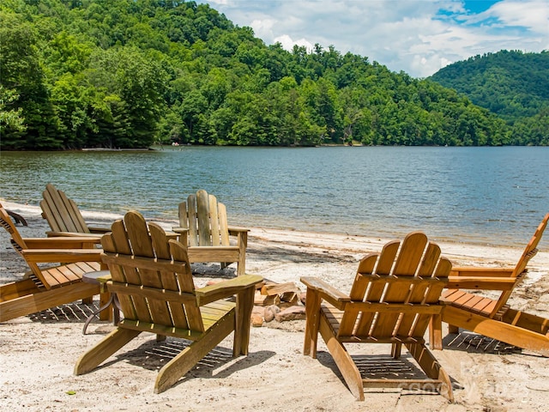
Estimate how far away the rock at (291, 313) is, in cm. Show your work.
Opposite edges: (275, 315), (305, 311)
Actual span ≈ 30.8 cm
Span in the image = √((305 − 275)² + (315 − 311)²) = 30 px
Focal length ≈ 560 px
Depth = focal length × actual span ÷ span in the image = 560 × 30.8 ÷ 30 = 574.9 cm
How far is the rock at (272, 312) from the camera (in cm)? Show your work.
Opposite edges: (271, 305), (271, 321)
Actual span ≈ 16.2 cm
Span in the image = 321 − 305 = 16 px
Depth = focal length × actual span ÷ span in the image = 560 × 16.2 ÷ 16 = 567.0 cm
